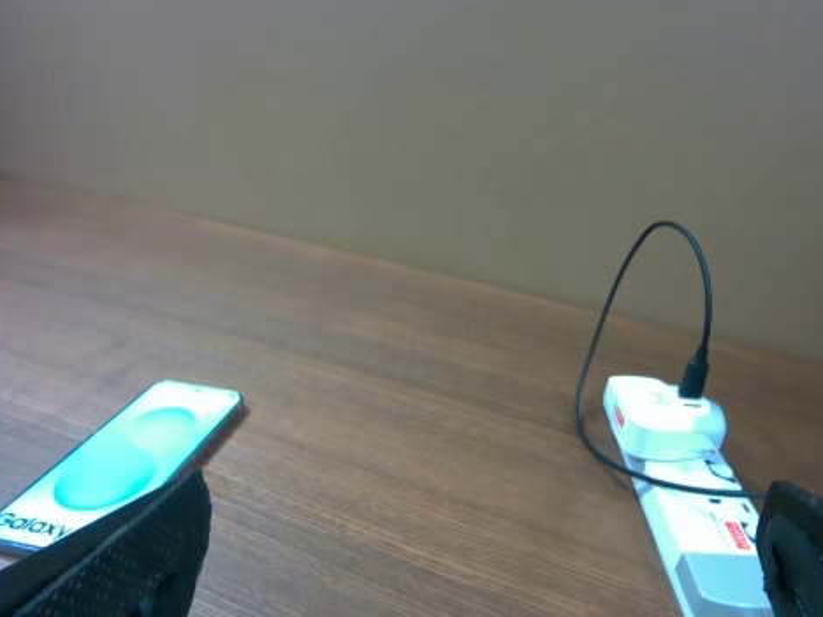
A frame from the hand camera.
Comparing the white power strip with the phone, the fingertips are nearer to the white power strip.
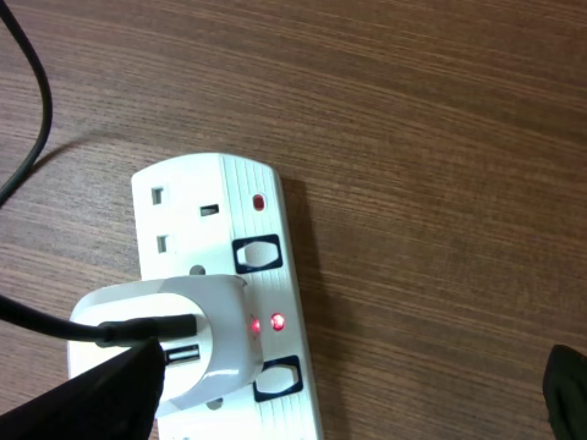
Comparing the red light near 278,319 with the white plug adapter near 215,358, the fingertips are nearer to the white plug adapter.
